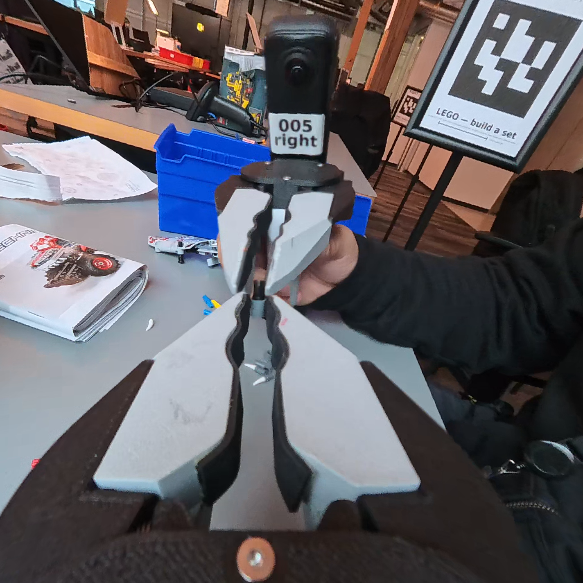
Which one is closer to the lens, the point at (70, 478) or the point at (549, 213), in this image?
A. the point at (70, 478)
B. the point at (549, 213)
A. the point at (70, 478)

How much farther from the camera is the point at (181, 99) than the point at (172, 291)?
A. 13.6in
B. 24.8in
B. 24.8in

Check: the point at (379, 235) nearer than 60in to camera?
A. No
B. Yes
A. No

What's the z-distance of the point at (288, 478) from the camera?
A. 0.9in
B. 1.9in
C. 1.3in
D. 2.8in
D. 2.8in

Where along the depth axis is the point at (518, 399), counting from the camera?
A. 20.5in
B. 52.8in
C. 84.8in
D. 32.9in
A. 20.5in

